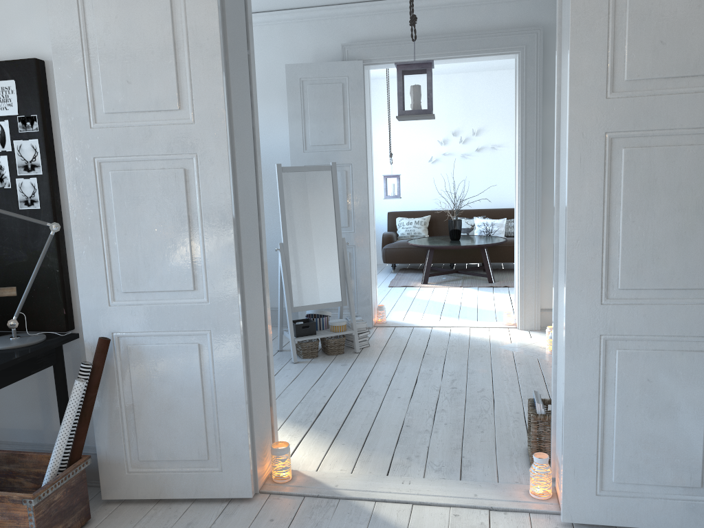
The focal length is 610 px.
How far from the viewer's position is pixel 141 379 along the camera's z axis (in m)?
2.57

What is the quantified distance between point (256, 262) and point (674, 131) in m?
1.70

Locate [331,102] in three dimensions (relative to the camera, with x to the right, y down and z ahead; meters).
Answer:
(-0.17, -1.49, 5.24)

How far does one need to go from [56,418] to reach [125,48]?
1.70 m

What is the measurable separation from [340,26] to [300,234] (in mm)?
1935

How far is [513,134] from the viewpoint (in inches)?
349

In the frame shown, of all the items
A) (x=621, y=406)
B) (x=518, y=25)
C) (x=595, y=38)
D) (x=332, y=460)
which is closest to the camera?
(x=595, y=38)

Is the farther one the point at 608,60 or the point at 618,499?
the point at 618,499

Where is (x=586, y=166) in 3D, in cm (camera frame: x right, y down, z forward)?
(82, -38, 213)

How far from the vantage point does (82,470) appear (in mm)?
2483

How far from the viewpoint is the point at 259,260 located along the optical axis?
274cm

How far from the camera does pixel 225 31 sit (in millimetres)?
2401

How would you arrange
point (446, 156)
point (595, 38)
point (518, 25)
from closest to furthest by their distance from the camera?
point (595, 38) → point (518, 25) → point (446, 156)

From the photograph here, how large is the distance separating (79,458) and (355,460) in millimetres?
1244

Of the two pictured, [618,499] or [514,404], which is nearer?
[618,499]

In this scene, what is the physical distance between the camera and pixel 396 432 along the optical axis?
3.29 m

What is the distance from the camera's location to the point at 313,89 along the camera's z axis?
523cm

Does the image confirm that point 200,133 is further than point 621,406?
Yes

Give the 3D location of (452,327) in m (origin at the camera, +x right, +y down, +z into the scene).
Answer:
(0.90, 0.47, 5.48)

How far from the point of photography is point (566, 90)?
223 cm

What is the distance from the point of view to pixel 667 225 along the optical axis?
6.92ft

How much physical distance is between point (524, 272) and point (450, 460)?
2.65 m

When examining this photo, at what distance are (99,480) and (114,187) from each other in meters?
1.39
